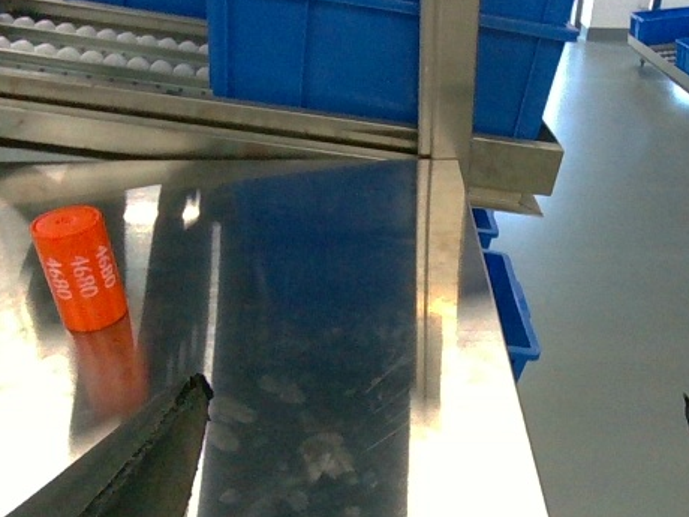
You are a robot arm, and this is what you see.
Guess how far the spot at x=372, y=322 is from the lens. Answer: roughly 0.462 m
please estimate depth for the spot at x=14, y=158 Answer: roughly 0.819 m
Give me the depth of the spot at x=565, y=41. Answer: roughly 0.728 m
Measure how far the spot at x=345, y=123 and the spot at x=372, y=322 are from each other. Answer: roughly 0.391 m
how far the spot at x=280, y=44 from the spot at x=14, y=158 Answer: roughly 0.381 m
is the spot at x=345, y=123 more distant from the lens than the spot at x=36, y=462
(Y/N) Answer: Y
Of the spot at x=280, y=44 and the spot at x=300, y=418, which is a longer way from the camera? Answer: the spot at x=280, y=44
